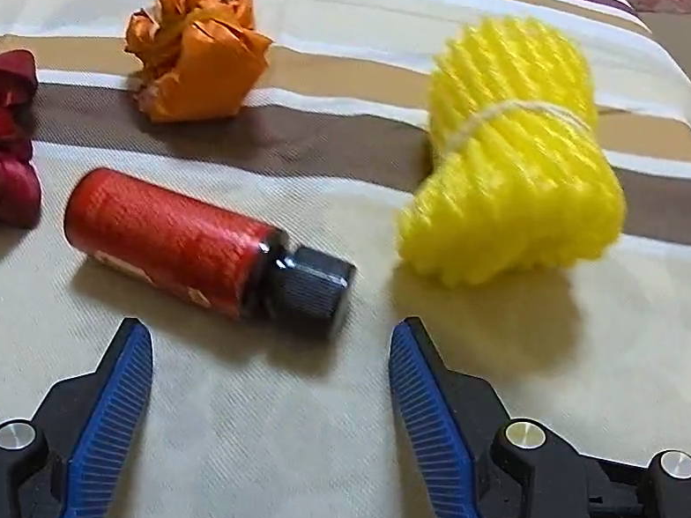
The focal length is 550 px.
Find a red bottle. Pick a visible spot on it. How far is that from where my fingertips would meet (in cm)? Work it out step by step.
Where the fingertips would meet: at (277, 346), depth ≈ 12.9 cm
Red bottle: at (225, 261), depth ≈ 11.7 cm
Ahead = object depth - fingertip depth = 11.7 - 12.9 = -1.2 cm
Right of the fingertips ≈ -1.1 cm
Down from the fingertips ≈ -2.3 cm
Distance = √(ahead² + right² + down²) = √((-1.2)² + (-1.1)² + (-2.3)²) = 2.8 cm
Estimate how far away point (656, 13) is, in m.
0.659
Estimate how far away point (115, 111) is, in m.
0.180
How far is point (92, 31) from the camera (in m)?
0.214
